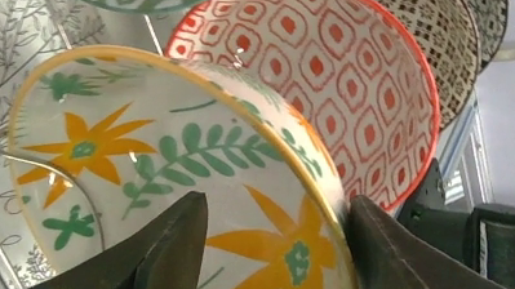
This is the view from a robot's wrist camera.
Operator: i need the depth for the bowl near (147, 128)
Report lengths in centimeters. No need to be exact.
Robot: 16
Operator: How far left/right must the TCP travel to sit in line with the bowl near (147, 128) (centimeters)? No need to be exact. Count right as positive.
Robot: -4
